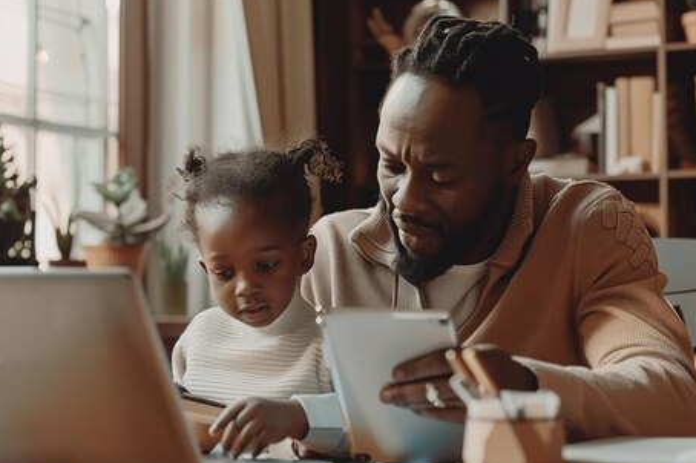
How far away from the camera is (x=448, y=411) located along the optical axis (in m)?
1.12

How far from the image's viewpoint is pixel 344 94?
13.0ft

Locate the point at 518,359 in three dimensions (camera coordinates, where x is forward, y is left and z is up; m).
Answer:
(1.17, -0.15, -0.11)

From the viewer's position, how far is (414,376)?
43.1 inches

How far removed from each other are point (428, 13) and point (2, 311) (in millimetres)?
2892

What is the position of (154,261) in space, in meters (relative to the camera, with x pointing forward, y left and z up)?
(3.39, 0.50, -0.08)

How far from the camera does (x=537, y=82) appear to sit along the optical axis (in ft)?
5.49

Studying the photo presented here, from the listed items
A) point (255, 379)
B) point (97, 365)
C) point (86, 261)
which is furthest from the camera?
point (86, 261)

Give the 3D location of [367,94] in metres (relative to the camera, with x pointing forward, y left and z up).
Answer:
(4.03, -0.06, 0.42)

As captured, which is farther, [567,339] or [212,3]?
[212,3]

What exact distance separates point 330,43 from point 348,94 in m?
0.16

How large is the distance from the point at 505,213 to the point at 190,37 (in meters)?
1.96

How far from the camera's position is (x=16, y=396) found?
1.11 meters

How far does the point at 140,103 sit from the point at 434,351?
8.28 feet

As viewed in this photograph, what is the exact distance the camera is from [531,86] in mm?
1660

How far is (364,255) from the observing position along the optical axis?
1696 mm

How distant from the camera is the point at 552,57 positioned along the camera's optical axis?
3628mm

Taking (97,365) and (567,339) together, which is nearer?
(97,365)

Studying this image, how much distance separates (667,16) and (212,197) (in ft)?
7.56

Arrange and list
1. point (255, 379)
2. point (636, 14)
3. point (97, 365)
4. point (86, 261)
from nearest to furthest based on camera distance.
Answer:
point (97, 365) → point (255, 379) → point (86, 261) → point (636, 14)

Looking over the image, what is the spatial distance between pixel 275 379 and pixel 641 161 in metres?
2.28

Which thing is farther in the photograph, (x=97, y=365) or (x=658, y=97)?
(x=658, y=97)

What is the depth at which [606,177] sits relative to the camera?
3.54 meters
